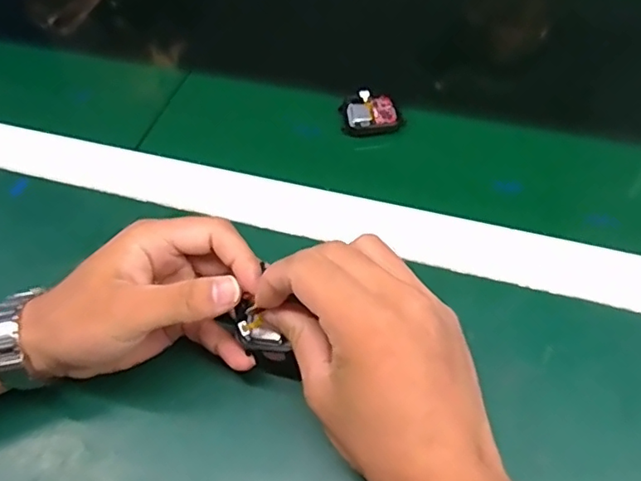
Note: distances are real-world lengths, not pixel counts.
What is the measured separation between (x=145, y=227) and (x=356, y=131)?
19.0 centimetres

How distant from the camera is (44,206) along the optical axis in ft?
1.401

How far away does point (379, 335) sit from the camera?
220 millimetres

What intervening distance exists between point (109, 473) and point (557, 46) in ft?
3.118

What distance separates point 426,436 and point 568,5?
920 millimetres

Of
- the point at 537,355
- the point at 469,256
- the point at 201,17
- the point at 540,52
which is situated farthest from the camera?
the point at 201,17

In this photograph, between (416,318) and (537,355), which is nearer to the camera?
(416,318)

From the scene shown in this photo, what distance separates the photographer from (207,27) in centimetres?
138.6

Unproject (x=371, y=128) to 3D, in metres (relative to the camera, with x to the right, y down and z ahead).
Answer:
(0.038, -0.083, 0.427)

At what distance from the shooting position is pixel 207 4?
1336 millimetres

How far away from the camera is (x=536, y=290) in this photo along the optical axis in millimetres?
341

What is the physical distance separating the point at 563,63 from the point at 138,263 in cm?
90.9

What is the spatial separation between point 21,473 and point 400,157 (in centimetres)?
30.7

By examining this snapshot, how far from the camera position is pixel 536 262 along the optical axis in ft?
1.143

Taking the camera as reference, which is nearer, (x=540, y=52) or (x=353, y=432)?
(x=353, y=432)

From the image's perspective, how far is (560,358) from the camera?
1.025ft

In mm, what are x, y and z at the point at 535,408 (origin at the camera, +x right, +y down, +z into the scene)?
(115, 90, 304)

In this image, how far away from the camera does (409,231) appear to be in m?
0.373

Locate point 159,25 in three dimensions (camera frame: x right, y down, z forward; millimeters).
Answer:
(-374, -501, 1341)

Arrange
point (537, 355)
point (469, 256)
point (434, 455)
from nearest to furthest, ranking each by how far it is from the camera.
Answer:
1. point (434, 455)
2. point (537, 355)
3. point (469, 256)

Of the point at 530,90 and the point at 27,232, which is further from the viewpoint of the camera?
the point at 530,90

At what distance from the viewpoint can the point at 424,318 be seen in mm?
233

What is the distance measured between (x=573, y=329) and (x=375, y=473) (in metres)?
0.157
